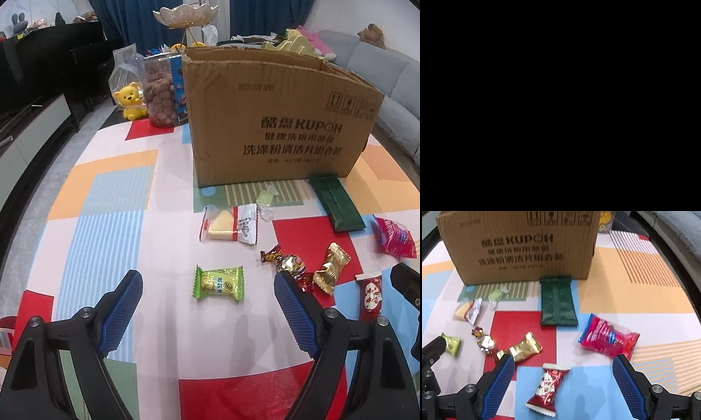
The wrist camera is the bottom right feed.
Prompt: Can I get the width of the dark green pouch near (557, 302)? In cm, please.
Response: roughly 4.8 centimeters

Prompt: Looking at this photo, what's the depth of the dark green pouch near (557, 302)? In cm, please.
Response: roughly 23.8 centimeters

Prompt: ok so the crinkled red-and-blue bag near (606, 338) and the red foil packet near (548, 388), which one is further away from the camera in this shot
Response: the crinkled red-and-blue bag

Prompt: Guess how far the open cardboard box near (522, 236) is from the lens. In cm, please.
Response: roughly 19.4 centimeters

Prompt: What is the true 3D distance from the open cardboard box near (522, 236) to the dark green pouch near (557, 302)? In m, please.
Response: roughly 0.108 meters

